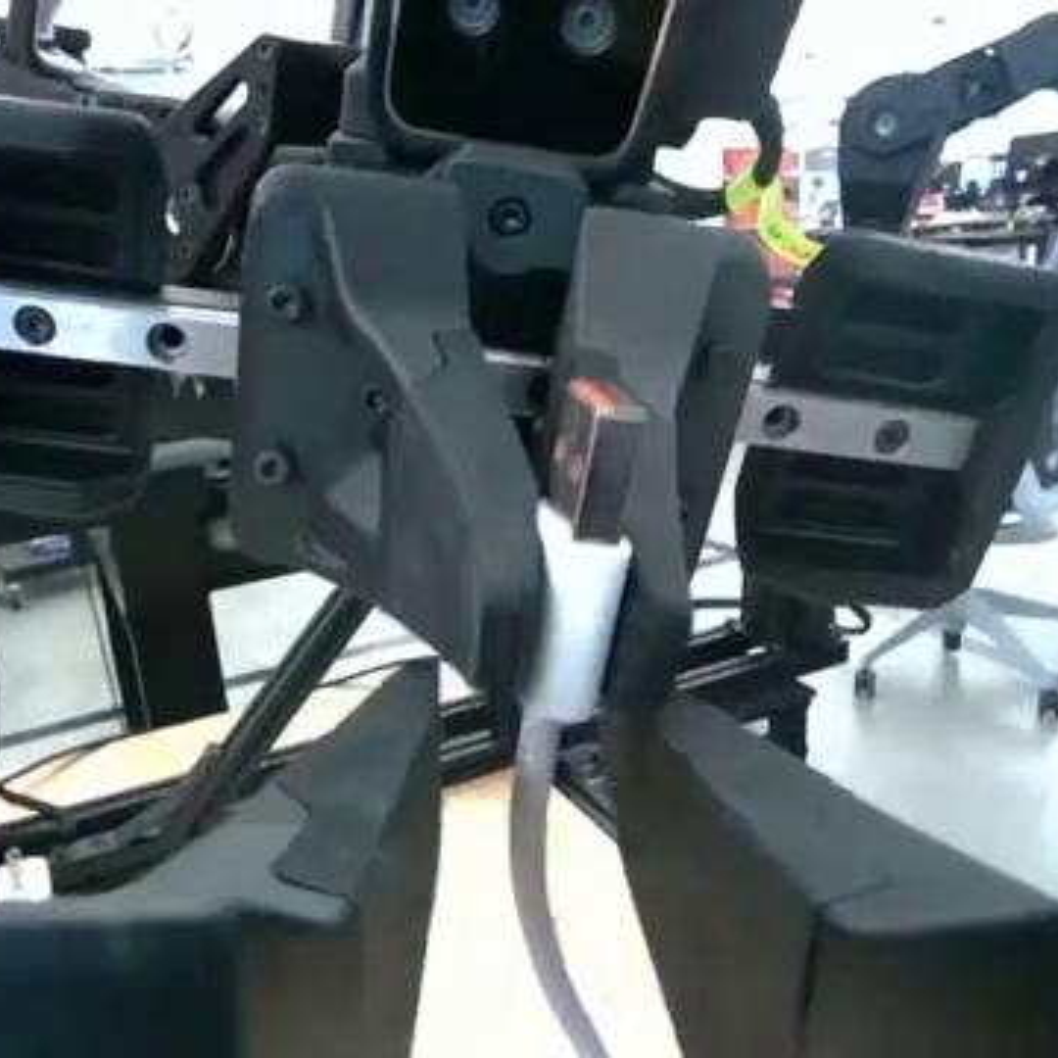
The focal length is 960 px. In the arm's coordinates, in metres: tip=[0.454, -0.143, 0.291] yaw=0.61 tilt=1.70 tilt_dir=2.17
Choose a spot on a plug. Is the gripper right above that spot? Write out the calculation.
Plug: at (586, 530)
Spot straight below the gripper: (525, 704)
Gap right in the image ≈ 0.007 m
Gap up in the image ≈ -0.007 m (measured parallel to the ground, though from here the point appears above the landing spot)
Image right, in the arm's axes = (cos(yaw), sin(yaw)) = (cos(0.61), sin(0.61)) = (0.820, 0.573)
Image up, in the arm's axes = (-sin(yaw), cos(yaw)) = (-0.573, 0.820)
Move = gap right × image right + gap up × image up = 0.007 × (0.820, 0.573) + (-0.007) × (-0.573, 0.820) = (0.010, -0.002) m
Target = tip + move = (0.454, -0.143) + (0.010, -0.002) = (0.464, -0.145) m
Distance to move = √(0.010² + (-0.002)²) = 0.010 m
Lined up (within 0.02 m)? 0.010 < 0.02, so yes
